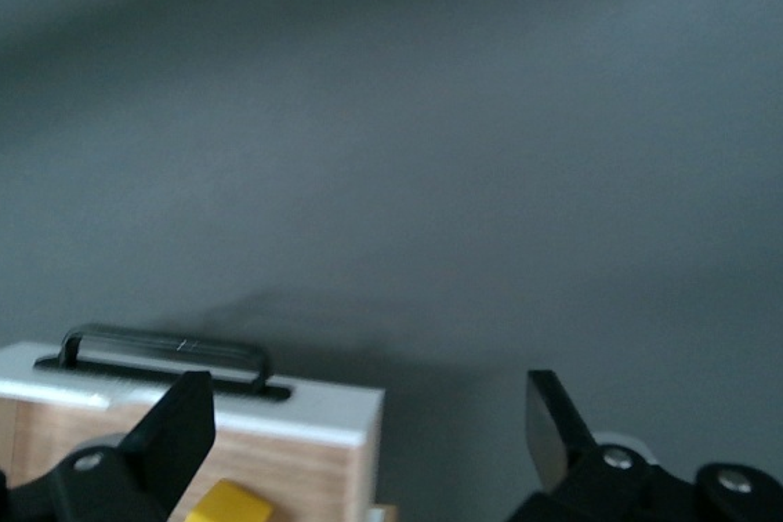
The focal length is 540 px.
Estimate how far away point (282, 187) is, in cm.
52.3
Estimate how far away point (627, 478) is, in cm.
9.9
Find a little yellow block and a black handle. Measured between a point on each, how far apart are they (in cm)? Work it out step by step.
Little yellow block: pixel (229, 508), depth: about 42.9 cm
Black handle: pixel (247, 356), depth: about 41.8 cm
Offset in the image plane: about 12.8 cm
Depth offset = 42.9 - 41.8 = 1.1 cm
Total distance = sqrt(offset in the image plane^2 + depth offset^2) = sqrt(12.8^2 + 1.1^2) = 12.8 cm
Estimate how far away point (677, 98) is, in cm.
47.1
